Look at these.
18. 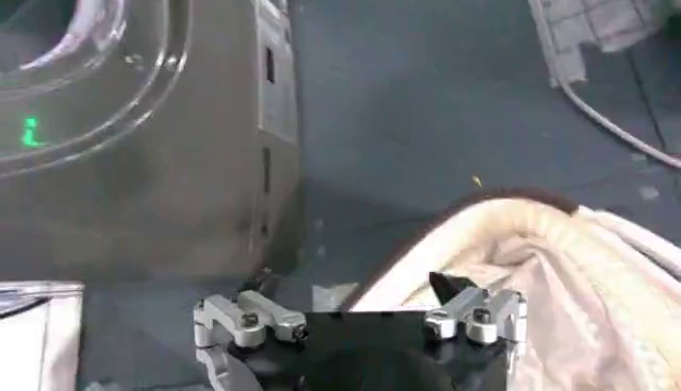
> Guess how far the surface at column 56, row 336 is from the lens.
852 millimeters
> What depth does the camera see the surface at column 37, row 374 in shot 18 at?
839 millimeters
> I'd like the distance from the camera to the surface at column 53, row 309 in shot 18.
861 millimeters
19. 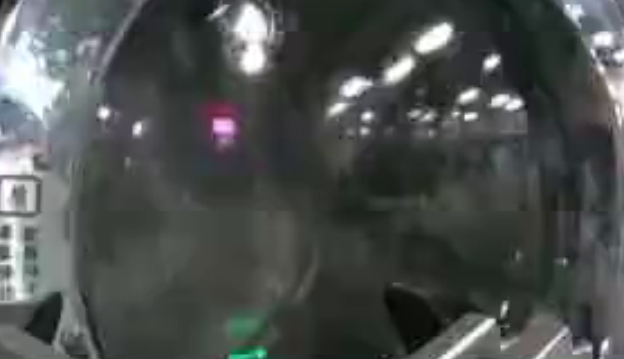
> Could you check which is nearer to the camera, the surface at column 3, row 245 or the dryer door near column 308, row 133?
the surface at column 3, row 245
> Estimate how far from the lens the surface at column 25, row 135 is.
408 millimeters
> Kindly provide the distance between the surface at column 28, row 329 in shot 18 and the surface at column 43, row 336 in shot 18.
37 millimeters
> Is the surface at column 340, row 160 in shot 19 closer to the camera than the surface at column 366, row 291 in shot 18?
no
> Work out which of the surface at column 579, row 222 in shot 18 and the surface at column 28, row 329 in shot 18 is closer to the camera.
the surface at column 579, row 222 in shot 18
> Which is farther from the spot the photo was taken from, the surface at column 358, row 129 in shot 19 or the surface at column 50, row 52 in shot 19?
the surface at column 358, row 129 in shot 19
